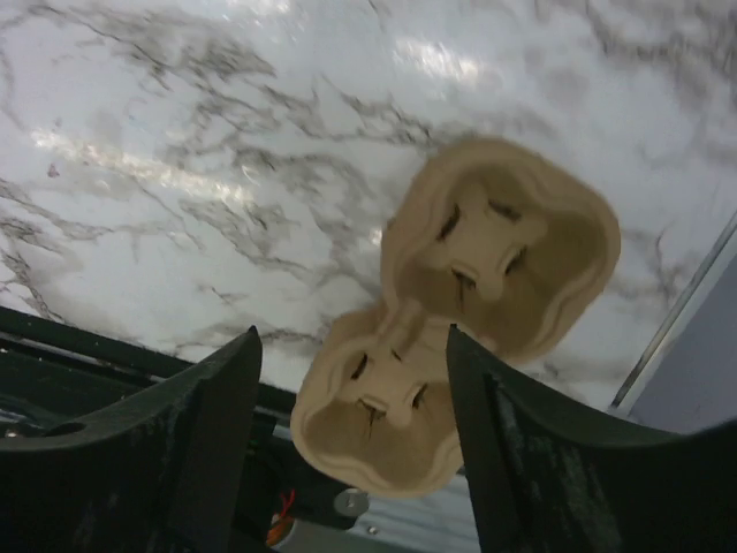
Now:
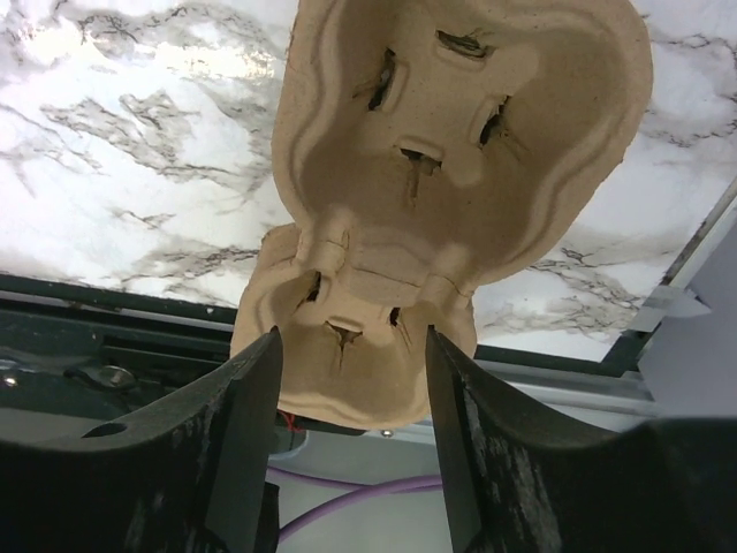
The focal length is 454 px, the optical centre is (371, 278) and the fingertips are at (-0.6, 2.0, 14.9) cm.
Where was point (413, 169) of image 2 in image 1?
[459, 284]
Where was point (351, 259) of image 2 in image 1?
[417, 337]
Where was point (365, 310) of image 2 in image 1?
[395, 391]
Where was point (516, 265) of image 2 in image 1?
[530, 355]
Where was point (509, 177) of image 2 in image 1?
[525, 297]
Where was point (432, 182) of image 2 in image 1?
[471, 294]
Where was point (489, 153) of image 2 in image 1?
[510, 281]
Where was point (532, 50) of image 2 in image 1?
[544, 220]
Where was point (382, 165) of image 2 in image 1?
[440, 277]
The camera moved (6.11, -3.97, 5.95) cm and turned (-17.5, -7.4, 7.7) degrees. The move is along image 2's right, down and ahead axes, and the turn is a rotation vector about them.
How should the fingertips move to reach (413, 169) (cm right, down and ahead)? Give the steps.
Same point in image 1: (459, 284)
Lens distortion: small
Without the rotation = (459, 284) rotated by (17.5, 7.4, -7.7) degrees = (518, 122)
Parallax in x = 518 − 413 = 105 px
Pixels from centre = 518 − 371 = 147 px
Depth = (focal length × move right − pixels from centre × move ahead) ÷ parallax = (454 × 6.11 − 147 × 5.95) ÷ 105 = (2773.94 − 874.65) ÷ 105 = 1899.29 ÷ 105 = 18.1 cm
Right of the camera = (x − centre x) × depth ÷ focal length = (413 − 371) × 18.1 ÷ 454 = 1.7 cm
Down from the camera = (y − centre y) × depth ÷ focal length = (169 − 278) × 18.1 ÷ 454 = -4.3 cm
From the fingertips = (right, down, depth) − fingertips = (1.7, -4.3, 18.1) − (-0.6, 2.0, 14.9) = (2.3, -6.3, 3.2) cm
Between the fingers? no
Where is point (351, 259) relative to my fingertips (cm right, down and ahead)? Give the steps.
Same point in image 1: (417, 337)
Lens distortion: small
Without the rotation = (417, 337) rotated by (17.5, 7.4, -7.7) degrees = (477, 186)
Parallax in x = 477 − 351 = 126 px
Pixels from centre = 477 − 371 = 106 px
Depth = (focal length × move right − pixels from centre × move ahead) ÷ parallax = (454 × 6.11 − 106 × 5.95) ÷ 126 = (2773.94 − 630.7) ÷ 126 = 2143.24 ÷ 126 = 17.0 cm
Right of the camera = (x − centre x) × depth ÷ focal length = (351 − 371) × 17.0 ÷ 454 = -0.7 cm
Down from the camera = (y − centre y) × depth ÷ focal length = (259 − 278) × 17.0 ÷ 454 = -0.7 cm
From the fingertips = (right, down, depth) − fingertips = (-0.7, -0.7, 17.0) − (-0.6, 2.0, 14.9) = (-0.1, -2.7, 2.1) cm
Between the fingers? no
